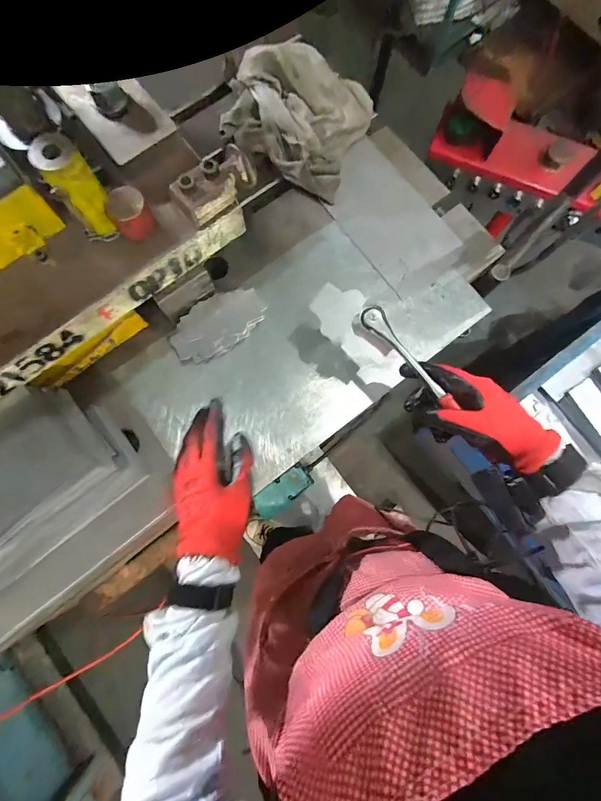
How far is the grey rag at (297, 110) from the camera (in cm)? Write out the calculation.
Opposite edges: (242, 57), (364, 136)
Real size ≈ 21.9 cm
Size in the image = √((364 - 242)² + (136 - 57)²) = 145 px
Focal length ≈ 370 px
Depth = focal length × real size / size in the image = 370 × 21.9 / 145 = 55.9 cm
